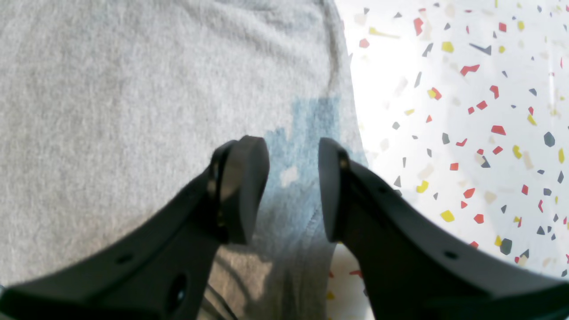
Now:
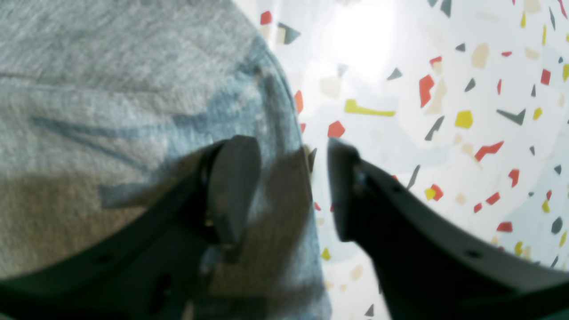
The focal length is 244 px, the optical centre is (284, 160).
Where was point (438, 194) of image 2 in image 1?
[439, 94]
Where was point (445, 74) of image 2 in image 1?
[429, 20]
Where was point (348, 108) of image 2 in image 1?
[373, 33]
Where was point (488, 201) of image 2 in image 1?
[478, 104]
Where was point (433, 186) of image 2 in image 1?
[434, 87]
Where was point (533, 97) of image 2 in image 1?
[492, 37]
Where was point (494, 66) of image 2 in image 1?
[460, 18]
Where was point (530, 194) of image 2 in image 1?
[511, 104]
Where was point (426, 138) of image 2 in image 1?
[423, 55]
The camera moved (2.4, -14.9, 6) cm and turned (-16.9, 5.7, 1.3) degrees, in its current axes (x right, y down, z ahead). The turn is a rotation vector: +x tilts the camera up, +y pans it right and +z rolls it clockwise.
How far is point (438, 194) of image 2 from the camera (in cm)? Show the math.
Match in image 1: (439, 94)
Lens distortion: small
Without the rotation = (439, 94) rotated by (16.9, -5.7, -1.3) degrees = (422, 11)
Shift in y = 11 - 194 = -183 px
Pixels from centre = 11 - 160 = -149 px
Depth = (focal length * move down - pixels from centre * move ahead) / shift = (244 * (-14.9) - (-149) * 6) / (-183) = (-3635.6 - (-894)) / (-183) = -2741.6 / (-183) = 15.0 cm
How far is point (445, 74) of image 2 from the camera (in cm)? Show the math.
Match in image 1: (429, 20)
Lens distortion: small
Without the rotation = (429, 20) rotated by (16.9, -5.7, -1.3) degrees = (425, -89)
Shift in y = -89 - 74 = -163 px
Pixels from centre = -89 - 160 = -249 px
Depth = (focal length * move down - pixels from centre * move ahead) / shift = (244 * (-14.9) - (-249) * 6) / (-163) = (-3635.6 - (-1494)) / (-163) = -2141.6 / (-163) = 13.1 cm
